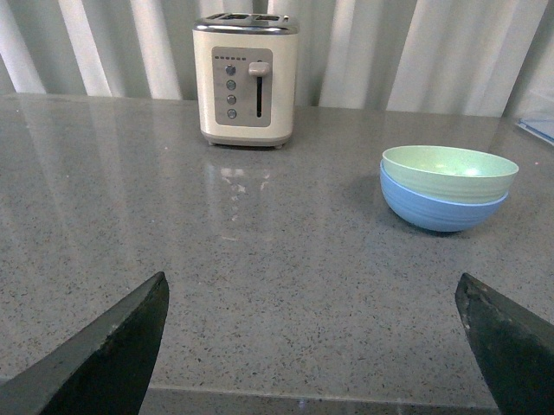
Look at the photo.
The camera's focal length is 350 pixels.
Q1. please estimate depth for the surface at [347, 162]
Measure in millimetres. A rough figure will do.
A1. 535

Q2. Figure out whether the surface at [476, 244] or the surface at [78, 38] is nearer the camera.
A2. surface at [476, 244]

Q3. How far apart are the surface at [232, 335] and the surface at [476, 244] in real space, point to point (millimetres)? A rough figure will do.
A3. 275

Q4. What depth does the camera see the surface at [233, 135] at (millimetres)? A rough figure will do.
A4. 532

